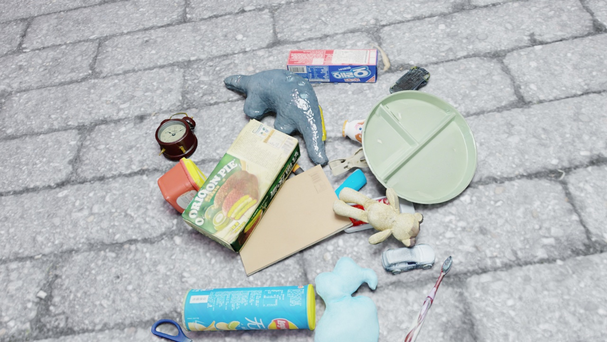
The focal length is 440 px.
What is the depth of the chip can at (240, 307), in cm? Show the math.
Edges: (182, 309), (315, 306)
Real size across the line of sight ≈ 21.8 cm
Size in pixels = sqrt((315 - 182)^2 + (309 - 306)^2) = 133 px
Distance = focal length * real size / size in pixels = 440 * 21.8 / 133 = 72.1 cm
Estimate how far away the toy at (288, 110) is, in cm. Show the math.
Edges: (223, 82), (325, 154)
Real size across the line of sight ≈ 27.4 cm
Size in pixels = sqrt((325 - 223)^2 + (154 - 82)^2) = 125 px
Distance = focal length * real size / size in pixels = 440 * 27.4 / 125 = 96.4 cm
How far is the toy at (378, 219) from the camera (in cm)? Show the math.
Edges: (344, 187), (412, 246)
Real size across the line of sight ≈ 15.7 cm
Size in pixels = sqrt((412 - 344)^2 + (246 - 187)^2) = 90 px
Distance = focal length * real size / size in pixels = 440 * 15.7 / 90 = 76.8 cm
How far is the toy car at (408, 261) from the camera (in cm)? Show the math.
Edges: (382, 263), (435, 254)
Real size across the line of sight ≈ 9.2 cm
Size in pixels = sqrt((435 - 382)^2 + (263 - 254)^2) = 54 px
Distance = focal length * real size / size in pixels = 440 * 9.2 / 54 = 75.0 cm
